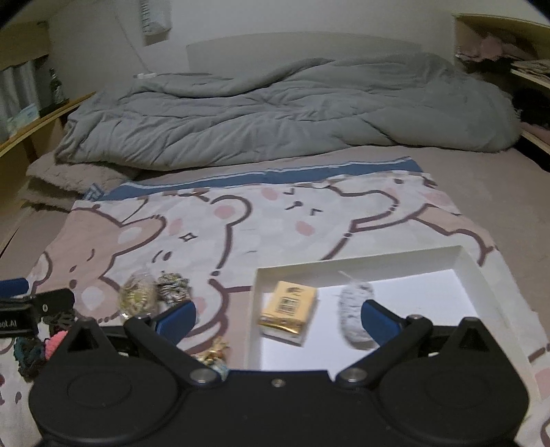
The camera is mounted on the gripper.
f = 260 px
Query: How far from the camera would you say the tissue pack at (289, 306) is?
(A) 102 millimeters
(B) 58 millimeters
(C) 312 millimeters
(D) 178 millimeters
Result: C
Query: Find the depth of the point at (150, 199).
(A) 569 millimeters
(B) 261 millimeters
(C) 385 millimeters
Result: A
Query: depth from camera for the point at (473, 274)
(A) 641 millimeters
(B) 433 millimeters
(C) 950 millimeters
(D) 292 millimeters
Result: D
Query: If I'm looking through this camera, how far away is the point at (335, 113)?
(A) 713 millimeters
(B) 1481 millimeters
(C) 3077 millimeters
(D) 6394 millimeters
Result: A
Query: For this image, determine the depth of the point at (407, 141).
(A) 1328 millimeters
(B) 726 millimeters
Result: B
Query: Which object, the point at (178, 181) or the point at (378, 270), has more distance to the camera?
(A) the point at (178, 181)
(B) the point at (378, 270)
Result: A
Query: What's the distance between the tissue pack at (289, 306) and the point at (335, 113)?
(A) 436 millimeters
(B) 935 millimeters
(C) 639 millimeters
Result: C
Query: The point at (397, 260) is how far from the camera?
(A) 338 millimeters
(B) 230 millimeters
Result: A
